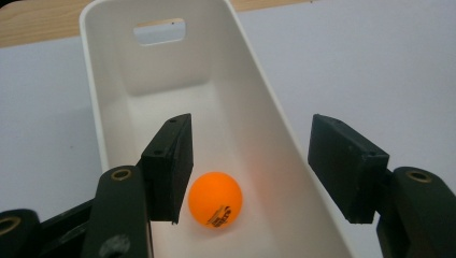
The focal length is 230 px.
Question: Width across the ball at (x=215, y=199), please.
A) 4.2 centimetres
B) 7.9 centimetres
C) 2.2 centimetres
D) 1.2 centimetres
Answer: A)

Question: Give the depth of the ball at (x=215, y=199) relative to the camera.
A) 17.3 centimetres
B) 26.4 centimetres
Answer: A)

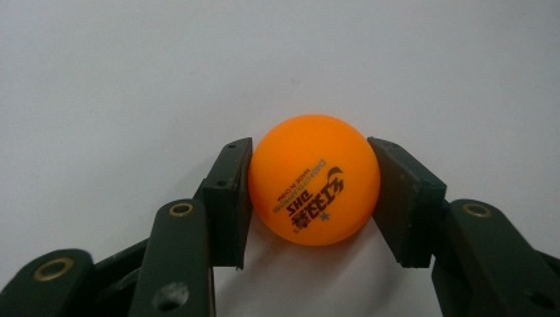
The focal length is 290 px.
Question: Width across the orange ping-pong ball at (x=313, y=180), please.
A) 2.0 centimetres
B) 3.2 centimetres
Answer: B)

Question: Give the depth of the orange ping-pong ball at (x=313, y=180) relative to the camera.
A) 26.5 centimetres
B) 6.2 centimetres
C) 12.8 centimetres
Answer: B)

